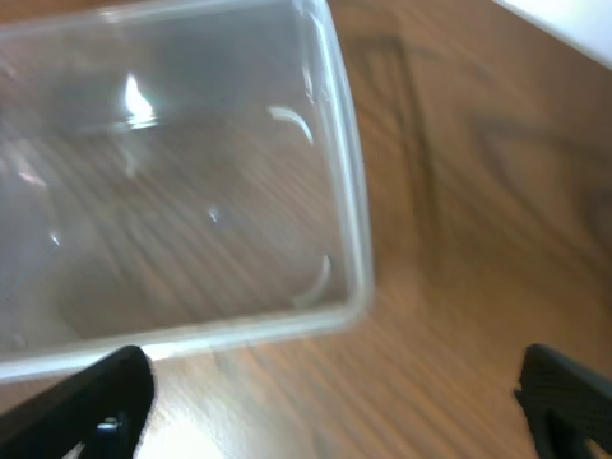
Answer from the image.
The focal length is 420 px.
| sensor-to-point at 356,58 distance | 0.319 m |
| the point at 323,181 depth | 0.299 m |
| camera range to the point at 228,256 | 0.293 m |
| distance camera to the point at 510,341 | 0.260 m |
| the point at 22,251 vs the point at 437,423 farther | The point at 22,251 |
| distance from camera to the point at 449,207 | 0.285 m |
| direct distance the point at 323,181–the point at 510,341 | 0.165 m |
